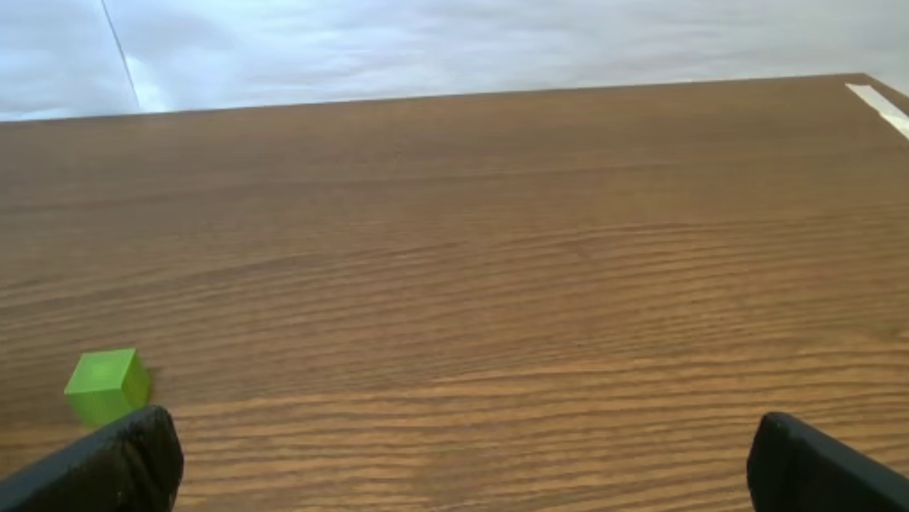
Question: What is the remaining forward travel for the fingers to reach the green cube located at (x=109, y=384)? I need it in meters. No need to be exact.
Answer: 0.15 m

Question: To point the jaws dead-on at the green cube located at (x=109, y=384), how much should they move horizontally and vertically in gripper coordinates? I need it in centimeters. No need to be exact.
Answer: 18 cm left; 11 cm down

